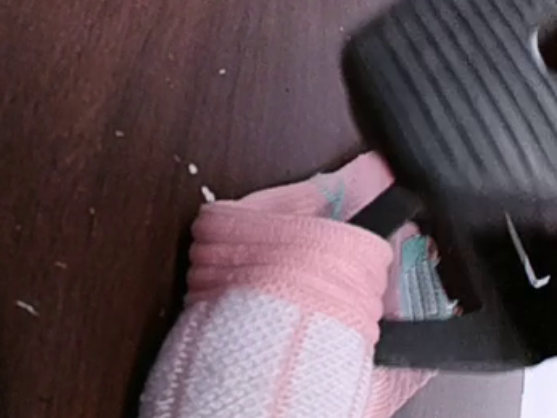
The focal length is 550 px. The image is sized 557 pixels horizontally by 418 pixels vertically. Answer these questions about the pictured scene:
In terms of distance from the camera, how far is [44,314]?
0.269 ft

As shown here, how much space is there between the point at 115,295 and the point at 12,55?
0.047 meters

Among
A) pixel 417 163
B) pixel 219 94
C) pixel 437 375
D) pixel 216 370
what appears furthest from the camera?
pixel 437 375

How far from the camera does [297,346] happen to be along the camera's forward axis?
87 millimetres

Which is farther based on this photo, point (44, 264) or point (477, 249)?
point (477, 249)

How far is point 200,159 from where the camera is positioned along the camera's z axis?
12.0 cm

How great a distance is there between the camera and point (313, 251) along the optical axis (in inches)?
3.81

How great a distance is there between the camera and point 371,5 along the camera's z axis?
231 mm

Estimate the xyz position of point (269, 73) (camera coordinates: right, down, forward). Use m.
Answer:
(-0.002, -0.038, 0.150)

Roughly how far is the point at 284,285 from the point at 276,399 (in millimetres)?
20

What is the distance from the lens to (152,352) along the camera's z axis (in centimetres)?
10.2

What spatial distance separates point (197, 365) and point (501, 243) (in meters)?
0.096

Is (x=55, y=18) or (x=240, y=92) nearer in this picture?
(x=55, y=18)

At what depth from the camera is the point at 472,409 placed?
32.6 centimetres

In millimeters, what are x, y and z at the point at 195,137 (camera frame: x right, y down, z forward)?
(-18, -16, 120)

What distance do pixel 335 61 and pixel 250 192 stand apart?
0.077 meters

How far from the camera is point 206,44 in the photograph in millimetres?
127

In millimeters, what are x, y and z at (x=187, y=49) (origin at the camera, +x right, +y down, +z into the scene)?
(-20, -37, 121)

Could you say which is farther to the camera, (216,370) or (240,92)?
(240,92)

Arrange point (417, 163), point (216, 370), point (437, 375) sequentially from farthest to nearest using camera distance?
point (437, 375)
point (216, 370)
point (417, 163)

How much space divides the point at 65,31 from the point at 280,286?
0.061m

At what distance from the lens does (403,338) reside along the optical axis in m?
0.127

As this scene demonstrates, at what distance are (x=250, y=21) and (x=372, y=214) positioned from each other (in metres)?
0.062
